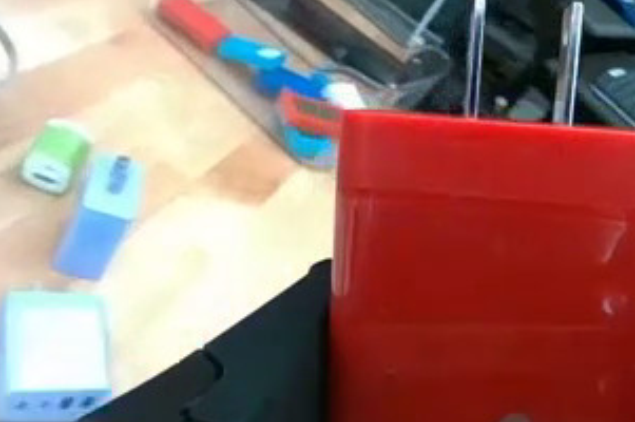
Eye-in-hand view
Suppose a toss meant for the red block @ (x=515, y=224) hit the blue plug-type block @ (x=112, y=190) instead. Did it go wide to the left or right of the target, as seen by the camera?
left

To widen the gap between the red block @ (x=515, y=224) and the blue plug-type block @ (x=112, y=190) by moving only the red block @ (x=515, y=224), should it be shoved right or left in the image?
right

